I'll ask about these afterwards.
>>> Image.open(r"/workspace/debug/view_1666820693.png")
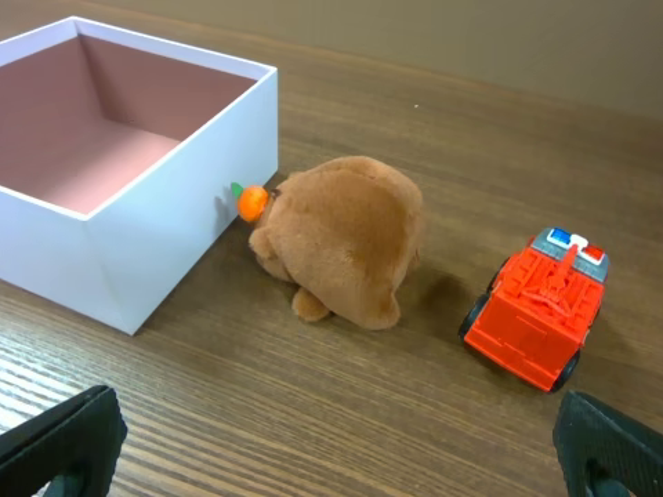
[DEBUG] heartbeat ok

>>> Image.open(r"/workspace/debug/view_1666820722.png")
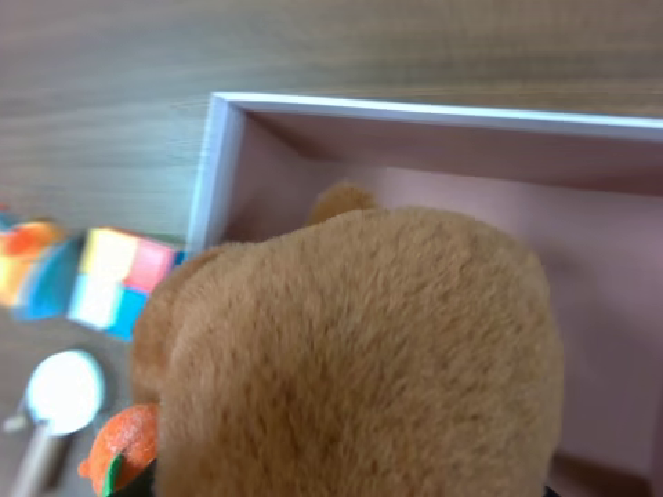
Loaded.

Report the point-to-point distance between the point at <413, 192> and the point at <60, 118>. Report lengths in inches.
9.8 inches
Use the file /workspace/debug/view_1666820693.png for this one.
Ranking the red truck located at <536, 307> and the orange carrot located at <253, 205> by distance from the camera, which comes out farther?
The orange carrot
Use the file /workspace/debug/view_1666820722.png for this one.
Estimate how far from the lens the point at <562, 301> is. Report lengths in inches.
8.3 inches
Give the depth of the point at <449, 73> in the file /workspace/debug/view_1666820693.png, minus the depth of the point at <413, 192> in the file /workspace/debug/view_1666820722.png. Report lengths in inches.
13.2 inches
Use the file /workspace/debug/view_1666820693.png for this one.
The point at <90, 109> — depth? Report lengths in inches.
15.8 inches
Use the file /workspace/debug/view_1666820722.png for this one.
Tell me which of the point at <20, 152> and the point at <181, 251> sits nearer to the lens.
The point at <181, 251>
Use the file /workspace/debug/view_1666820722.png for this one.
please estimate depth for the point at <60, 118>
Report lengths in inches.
12.2 inches
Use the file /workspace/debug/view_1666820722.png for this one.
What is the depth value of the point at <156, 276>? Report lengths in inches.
8.6 inches
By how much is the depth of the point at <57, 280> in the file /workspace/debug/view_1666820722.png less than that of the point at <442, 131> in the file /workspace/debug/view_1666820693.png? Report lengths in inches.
8.0 inches
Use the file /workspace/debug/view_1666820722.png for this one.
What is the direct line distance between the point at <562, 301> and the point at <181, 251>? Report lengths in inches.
7.3 inches
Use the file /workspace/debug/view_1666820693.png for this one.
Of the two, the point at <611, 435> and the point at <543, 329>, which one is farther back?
The point at <543, 329>
